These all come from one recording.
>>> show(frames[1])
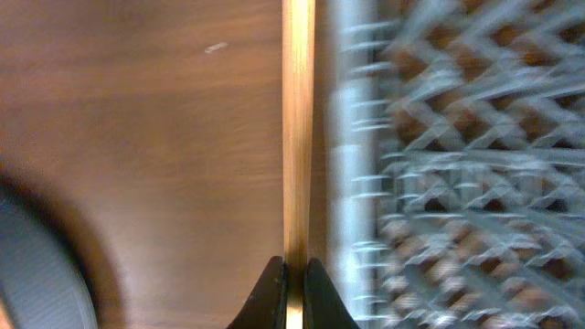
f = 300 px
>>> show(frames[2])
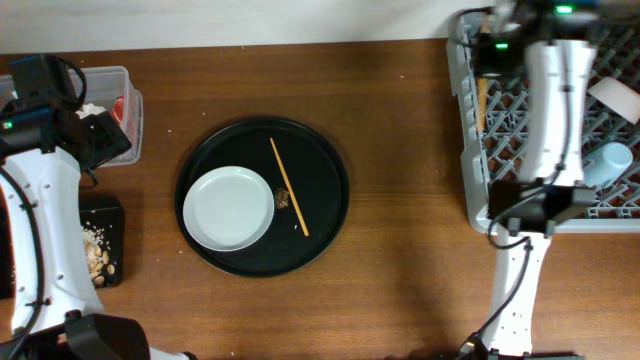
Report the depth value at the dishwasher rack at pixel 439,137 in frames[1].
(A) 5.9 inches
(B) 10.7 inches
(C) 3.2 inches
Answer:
B
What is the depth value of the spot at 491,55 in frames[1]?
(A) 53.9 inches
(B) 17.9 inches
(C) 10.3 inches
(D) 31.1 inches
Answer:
C
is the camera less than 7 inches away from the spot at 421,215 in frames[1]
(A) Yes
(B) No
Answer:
B
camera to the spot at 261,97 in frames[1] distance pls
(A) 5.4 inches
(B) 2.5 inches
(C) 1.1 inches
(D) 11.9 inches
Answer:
D
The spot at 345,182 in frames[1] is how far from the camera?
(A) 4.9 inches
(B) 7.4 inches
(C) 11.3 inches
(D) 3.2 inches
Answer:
C
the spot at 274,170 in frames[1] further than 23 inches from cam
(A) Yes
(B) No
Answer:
B
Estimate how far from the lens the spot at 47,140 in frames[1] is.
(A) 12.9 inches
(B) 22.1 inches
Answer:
A
